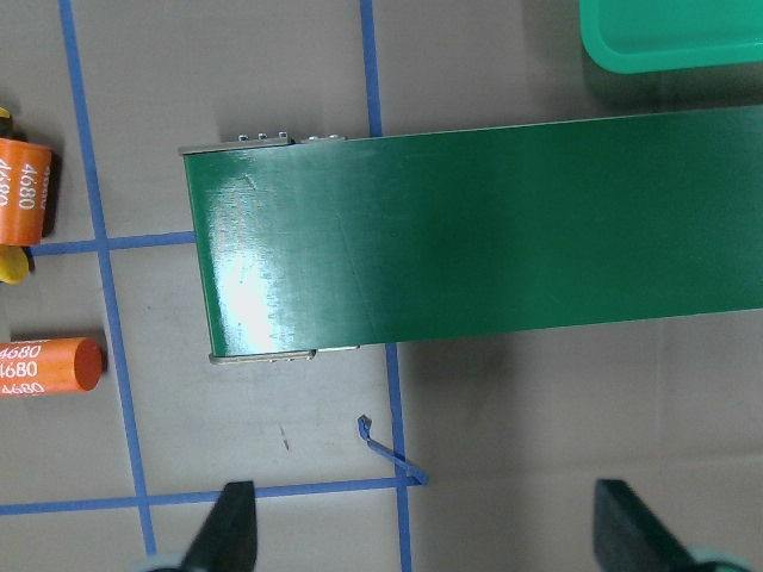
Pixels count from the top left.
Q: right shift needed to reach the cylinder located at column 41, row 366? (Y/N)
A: N
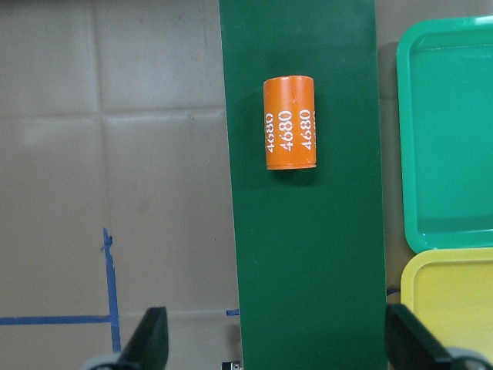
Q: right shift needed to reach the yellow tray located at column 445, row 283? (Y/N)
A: Y
